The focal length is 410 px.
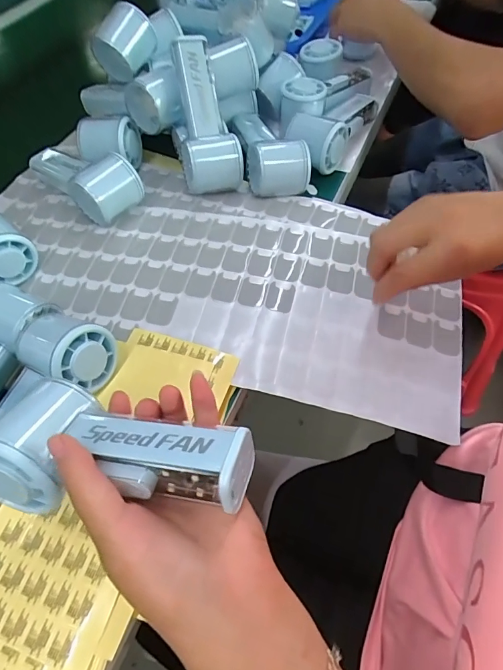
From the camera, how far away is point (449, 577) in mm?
302

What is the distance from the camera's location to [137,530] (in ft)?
0.60

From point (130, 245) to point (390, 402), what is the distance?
0.30 m

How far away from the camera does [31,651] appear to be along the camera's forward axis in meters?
0.24

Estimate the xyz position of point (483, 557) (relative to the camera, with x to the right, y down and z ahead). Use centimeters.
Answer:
(12.2, 11.7, 21.5)

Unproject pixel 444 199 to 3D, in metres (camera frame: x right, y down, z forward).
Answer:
(0.146, -0.103, 0.309)

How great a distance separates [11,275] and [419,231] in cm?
37.7

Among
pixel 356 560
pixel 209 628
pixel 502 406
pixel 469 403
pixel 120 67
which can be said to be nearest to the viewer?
pixel 209 628

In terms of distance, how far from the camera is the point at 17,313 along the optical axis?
35.0 centimetres

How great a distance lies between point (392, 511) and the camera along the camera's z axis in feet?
1.43

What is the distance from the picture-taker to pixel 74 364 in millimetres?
310

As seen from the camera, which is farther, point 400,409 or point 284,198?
point 284,198

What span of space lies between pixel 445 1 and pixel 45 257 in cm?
84.5

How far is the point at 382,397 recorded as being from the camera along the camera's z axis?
1.116 feet

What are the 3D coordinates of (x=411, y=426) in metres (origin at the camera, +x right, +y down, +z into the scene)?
(0.130, 0.074, 0.331)

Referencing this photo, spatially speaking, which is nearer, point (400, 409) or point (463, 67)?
point (400, 409)

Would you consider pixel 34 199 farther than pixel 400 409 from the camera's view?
Yes

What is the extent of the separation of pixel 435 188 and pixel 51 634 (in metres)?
0.77

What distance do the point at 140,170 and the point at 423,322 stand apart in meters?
0.39

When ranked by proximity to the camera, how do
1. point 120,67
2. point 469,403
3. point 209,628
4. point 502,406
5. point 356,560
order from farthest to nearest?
point 502,406 > point 469,403 > point 120,67 > point 356,560 > point 209,628

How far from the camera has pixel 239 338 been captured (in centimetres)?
36.1

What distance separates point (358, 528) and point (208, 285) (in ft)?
1.00

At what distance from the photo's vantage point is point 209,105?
0.45 metres
